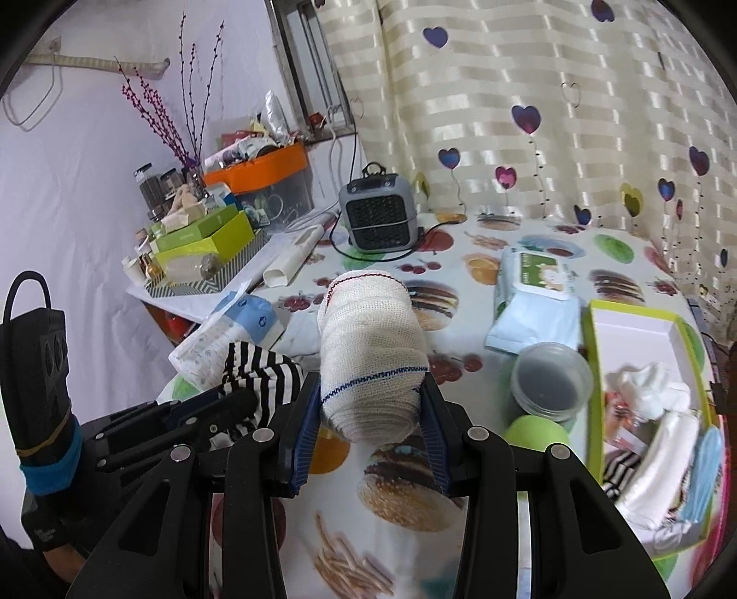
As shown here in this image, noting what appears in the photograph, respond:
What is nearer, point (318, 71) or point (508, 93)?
point (508, 93)

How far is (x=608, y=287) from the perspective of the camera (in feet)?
0.997

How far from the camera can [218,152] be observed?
0.608 m

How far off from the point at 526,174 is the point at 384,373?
1.938ft

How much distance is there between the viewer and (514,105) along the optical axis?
406 millimetres

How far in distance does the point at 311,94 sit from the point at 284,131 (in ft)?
0.470

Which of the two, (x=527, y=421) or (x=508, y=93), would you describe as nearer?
(x=527, y=421)

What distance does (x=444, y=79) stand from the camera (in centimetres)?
40.6

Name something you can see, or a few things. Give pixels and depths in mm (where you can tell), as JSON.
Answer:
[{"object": "green ball", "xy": [537, 436], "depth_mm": 148}, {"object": "round lidded jar", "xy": [551, 383], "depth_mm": 178}, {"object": "rolled white gauze cloth", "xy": [371, 341], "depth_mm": 109}, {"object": "green-rimmed open box", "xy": [645, 323]}, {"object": "wipes pack", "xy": [535, 295], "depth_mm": 239}]

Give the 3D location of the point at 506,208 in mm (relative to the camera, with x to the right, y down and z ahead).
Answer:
(302, -216, 531)

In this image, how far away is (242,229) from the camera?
63.6 cm

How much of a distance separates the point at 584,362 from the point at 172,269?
27.72 inches

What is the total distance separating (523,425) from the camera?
0.157m

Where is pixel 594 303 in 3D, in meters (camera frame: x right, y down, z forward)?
(0.267, -0.007, 0.253)

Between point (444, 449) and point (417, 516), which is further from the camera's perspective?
point (417, 516)

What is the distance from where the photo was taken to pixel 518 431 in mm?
156

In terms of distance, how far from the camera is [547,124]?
1.284 ft

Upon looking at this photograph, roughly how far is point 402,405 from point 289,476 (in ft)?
0.162
